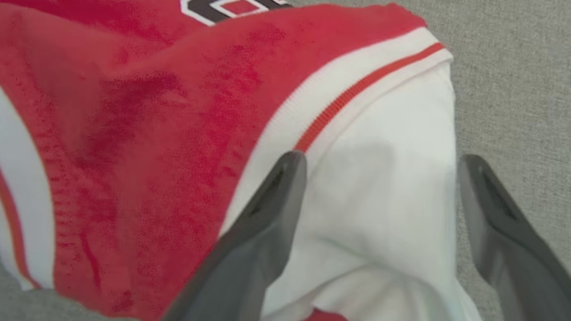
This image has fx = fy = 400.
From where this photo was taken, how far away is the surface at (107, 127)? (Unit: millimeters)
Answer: 131 mm.
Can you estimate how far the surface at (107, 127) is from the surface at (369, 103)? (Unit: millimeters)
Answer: 80 mm.
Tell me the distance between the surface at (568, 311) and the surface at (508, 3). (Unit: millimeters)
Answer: 186 mm.
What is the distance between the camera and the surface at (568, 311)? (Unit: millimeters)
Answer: 58 mm.
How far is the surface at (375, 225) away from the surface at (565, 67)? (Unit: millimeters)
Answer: 156 mm.
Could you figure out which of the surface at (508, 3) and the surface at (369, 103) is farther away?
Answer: The surface at (508, 3).
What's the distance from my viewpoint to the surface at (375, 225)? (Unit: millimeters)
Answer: 104 mm.
